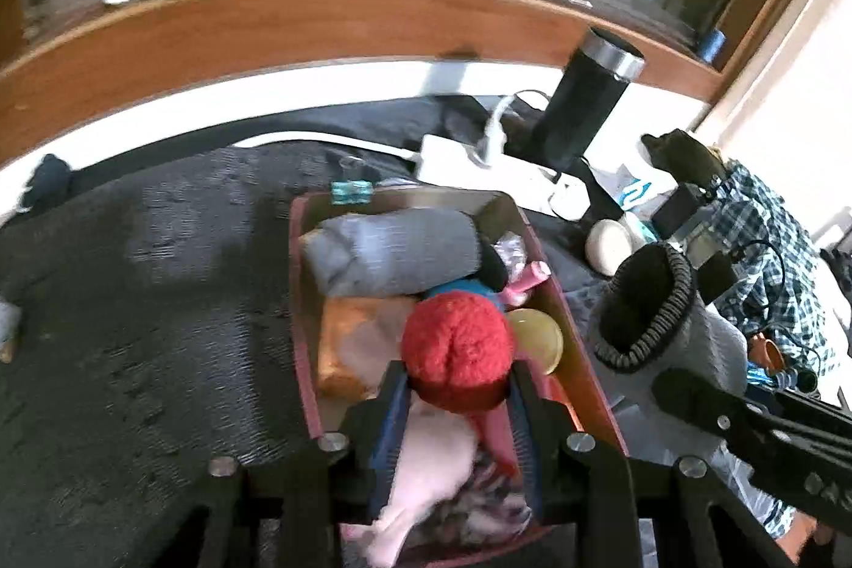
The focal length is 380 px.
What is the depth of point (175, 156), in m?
0.287
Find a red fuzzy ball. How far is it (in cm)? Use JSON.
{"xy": [455, 346], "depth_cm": 10.7}
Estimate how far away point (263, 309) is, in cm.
24.6
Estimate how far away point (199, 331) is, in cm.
21.9
